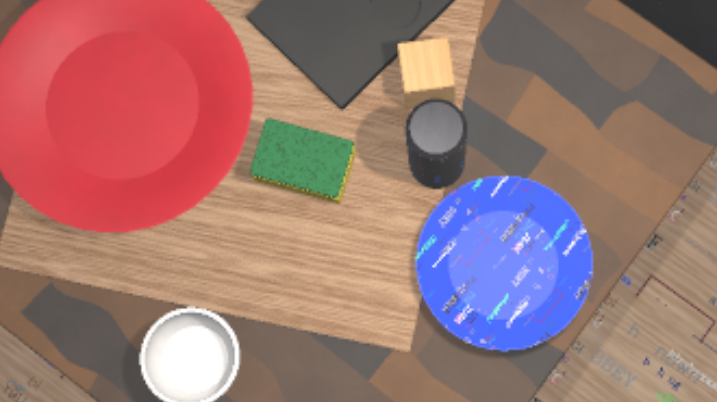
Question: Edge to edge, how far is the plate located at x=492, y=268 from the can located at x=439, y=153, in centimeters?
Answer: 0.9

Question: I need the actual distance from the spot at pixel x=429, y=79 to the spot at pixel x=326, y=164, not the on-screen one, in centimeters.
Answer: 12.3

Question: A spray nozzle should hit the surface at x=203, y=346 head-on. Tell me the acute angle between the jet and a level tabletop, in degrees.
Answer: 90

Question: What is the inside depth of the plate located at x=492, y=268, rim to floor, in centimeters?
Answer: 1.8

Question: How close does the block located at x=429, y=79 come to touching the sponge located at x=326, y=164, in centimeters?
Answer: 6.2

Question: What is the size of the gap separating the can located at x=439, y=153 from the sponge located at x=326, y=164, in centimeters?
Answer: 5.1

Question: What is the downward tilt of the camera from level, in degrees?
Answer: 78

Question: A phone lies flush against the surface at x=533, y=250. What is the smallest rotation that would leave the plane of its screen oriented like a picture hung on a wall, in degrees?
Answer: 90

